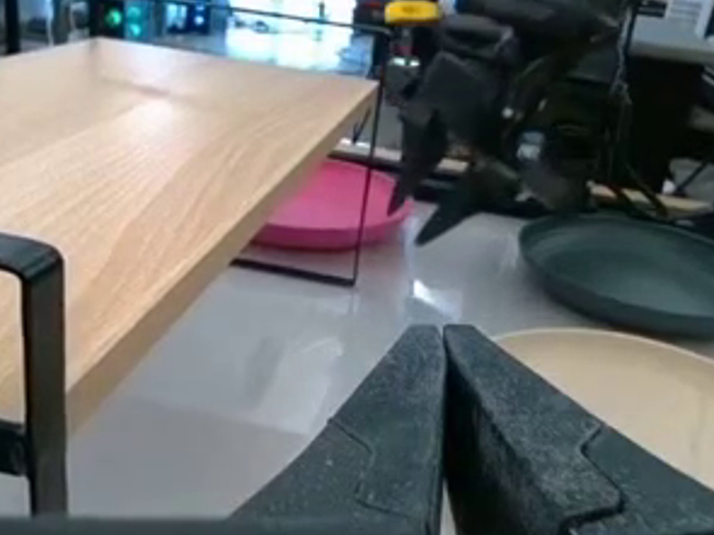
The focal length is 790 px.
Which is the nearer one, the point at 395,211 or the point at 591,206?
the point at 395,211

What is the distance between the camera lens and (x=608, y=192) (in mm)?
815

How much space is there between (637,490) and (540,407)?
1.7 cm

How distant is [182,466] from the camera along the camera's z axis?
14.85 inches

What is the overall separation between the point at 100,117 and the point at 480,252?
0.380 m

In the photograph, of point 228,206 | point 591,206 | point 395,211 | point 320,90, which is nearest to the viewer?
point 228,206

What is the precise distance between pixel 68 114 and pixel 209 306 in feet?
0.684

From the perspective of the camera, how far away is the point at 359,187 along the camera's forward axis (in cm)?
70.9

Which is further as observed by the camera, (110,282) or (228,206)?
(228,206)

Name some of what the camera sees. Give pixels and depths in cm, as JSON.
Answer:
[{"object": "table", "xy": [76, 158], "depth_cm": 28.3}]

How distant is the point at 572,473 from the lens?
0.066 metres

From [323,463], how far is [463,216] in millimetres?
543

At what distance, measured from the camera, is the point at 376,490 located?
6.4 centimetres

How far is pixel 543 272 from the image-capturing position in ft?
1.854

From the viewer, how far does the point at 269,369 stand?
1.499ft

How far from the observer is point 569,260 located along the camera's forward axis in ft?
2.087

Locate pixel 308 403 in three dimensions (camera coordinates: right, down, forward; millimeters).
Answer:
(-26, 73, 430)

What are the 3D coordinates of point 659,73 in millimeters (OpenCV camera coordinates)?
(391, -250, 993)
